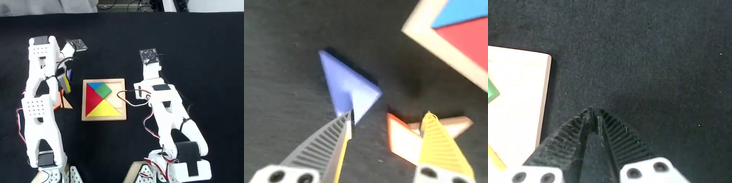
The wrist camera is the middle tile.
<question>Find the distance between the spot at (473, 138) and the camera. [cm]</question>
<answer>~14.6 centimetres</answer>
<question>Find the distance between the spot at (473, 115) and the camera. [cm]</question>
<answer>~13.5 centimetres</answer>
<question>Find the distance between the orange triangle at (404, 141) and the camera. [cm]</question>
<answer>~14.0 centimetres</answer>
